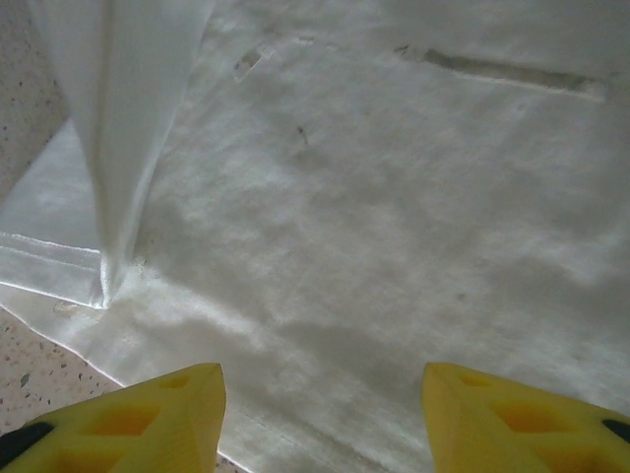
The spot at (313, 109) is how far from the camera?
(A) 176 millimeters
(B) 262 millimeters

A

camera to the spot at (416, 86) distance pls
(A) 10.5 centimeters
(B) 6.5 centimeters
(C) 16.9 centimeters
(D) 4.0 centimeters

C

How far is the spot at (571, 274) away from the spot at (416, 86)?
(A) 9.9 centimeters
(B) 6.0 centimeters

A

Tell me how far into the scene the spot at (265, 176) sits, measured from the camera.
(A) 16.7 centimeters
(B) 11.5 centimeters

A

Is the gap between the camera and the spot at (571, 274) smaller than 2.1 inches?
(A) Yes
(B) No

B

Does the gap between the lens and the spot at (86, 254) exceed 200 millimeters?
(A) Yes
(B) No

B

